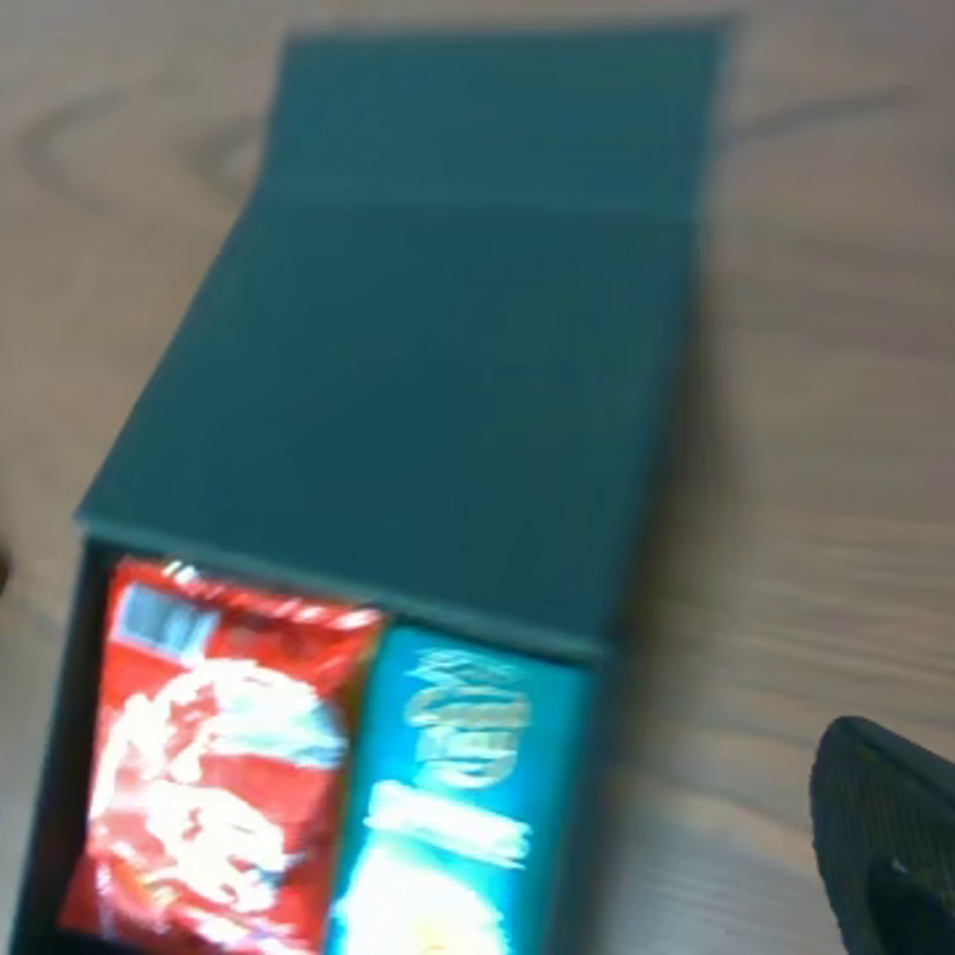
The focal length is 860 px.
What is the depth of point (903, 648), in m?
0.30
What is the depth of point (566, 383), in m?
0.30
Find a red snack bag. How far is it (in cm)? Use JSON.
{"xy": [234, 659], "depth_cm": 31.1}
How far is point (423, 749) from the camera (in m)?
0.31
